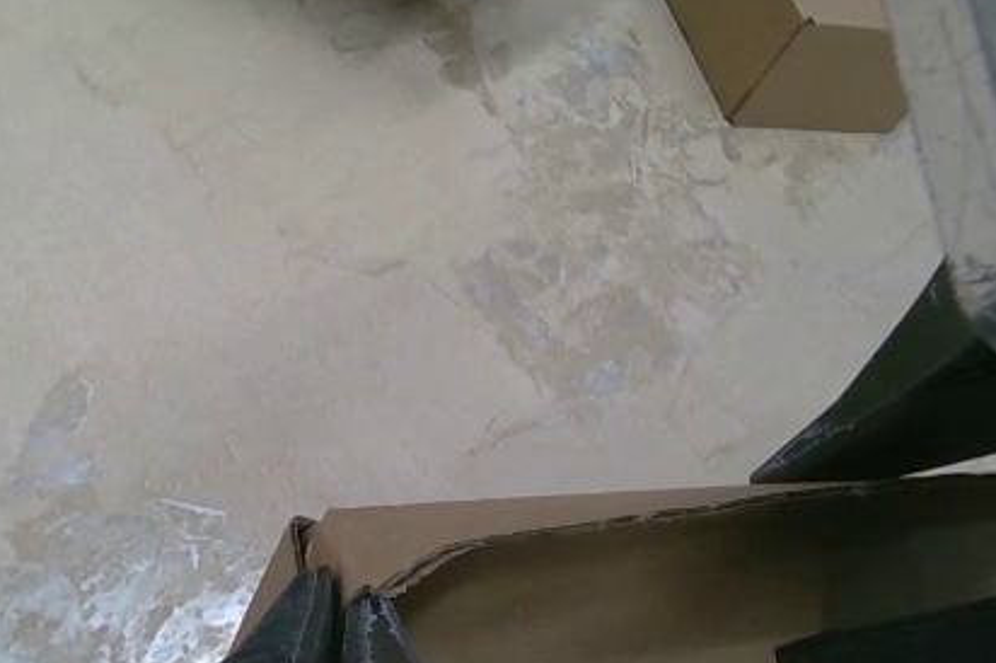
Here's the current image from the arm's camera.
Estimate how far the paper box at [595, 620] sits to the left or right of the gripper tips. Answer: Right: 0.043 metres
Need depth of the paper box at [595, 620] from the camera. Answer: Around 0.163 metres
